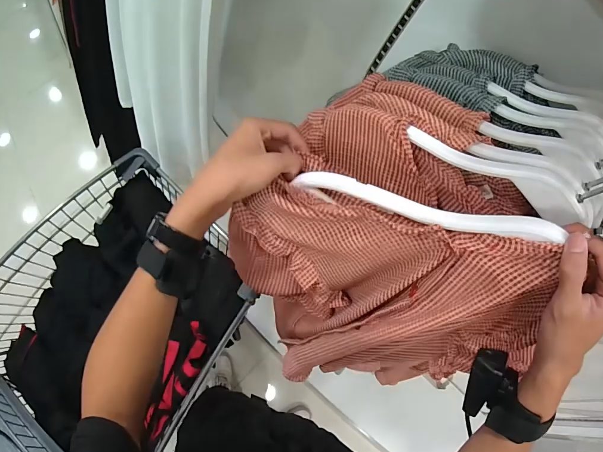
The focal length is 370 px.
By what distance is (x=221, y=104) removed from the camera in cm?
136.8

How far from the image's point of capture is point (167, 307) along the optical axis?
0.296 metres

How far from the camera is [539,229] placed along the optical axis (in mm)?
210

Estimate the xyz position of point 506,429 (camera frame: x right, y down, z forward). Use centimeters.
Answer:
(16.3, 17.4, 23.8)

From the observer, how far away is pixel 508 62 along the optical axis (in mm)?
384

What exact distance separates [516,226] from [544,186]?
0.169 ft

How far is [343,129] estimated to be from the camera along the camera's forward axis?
13.98 inches

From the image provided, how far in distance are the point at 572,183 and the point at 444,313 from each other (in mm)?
168

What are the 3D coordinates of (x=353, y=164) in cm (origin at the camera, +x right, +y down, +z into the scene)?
(5.2, -6.3, 37.1)

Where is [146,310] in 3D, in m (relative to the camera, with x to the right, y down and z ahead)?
(-0.130, 0.064, 0.274)

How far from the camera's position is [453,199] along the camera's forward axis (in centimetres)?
32.6

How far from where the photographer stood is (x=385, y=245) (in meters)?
0.313

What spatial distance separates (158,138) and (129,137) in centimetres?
30.1

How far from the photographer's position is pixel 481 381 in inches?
10.80

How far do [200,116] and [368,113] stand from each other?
34.5 centimetres

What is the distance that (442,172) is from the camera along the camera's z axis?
319mm
